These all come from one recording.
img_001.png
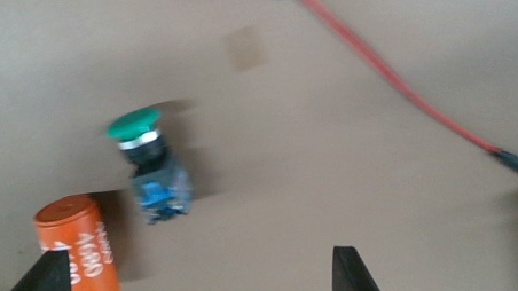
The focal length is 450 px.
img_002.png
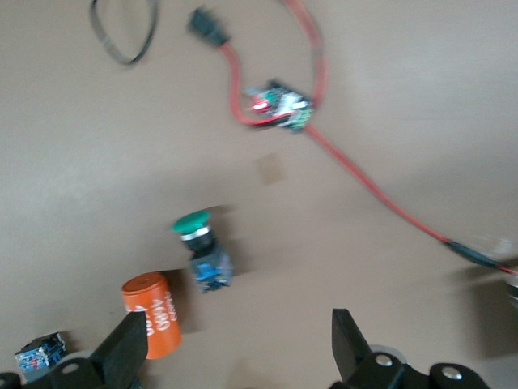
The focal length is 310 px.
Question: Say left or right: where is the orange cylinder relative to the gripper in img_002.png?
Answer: left

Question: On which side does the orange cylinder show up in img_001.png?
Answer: left

